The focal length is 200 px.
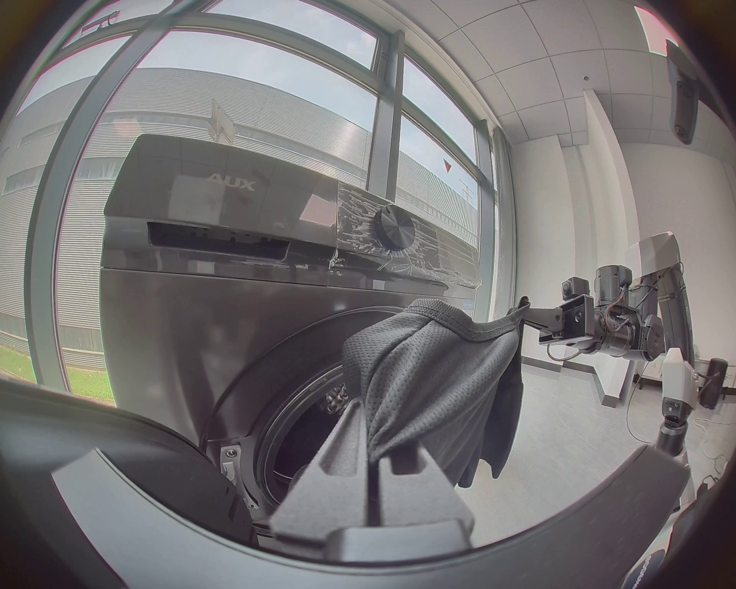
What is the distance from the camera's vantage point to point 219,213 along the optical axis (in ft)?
0.420

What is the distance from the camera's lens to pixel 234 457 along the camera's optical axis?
0.154 m

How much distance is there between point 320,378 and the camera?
0.708ft

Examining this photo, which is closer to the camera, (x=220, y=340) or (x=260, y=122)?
(x=220, y=340)

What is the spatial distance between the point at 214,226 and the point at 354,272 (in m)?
0.141

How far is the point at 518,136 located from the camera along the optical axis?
1.772m

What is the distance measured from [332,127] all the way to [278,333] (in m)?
1.167

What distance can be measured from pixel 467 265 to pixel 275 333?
1.213ft

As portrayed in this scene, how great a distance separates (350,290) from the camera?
0.219 m

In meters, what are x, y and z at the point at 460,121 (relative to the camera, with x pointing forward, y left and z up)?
(1.584, -0.988, 1.841)

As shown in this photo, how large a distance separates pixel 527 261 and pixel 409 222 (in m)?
2.404

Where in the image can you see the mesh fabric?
[437, 376]

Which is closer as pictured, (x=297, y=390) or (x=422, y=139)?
(x=297, y=390)

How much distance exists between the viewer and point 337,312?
8.40 inches

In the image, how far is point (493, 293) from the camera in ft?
6.170

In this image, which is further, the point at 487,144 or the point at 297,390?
the point at 487,144

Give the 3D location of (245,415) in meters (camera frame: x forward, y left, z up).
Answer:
(0.166, 0.126, -0.125)

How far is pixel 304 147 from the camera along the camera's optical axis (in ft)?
2.652
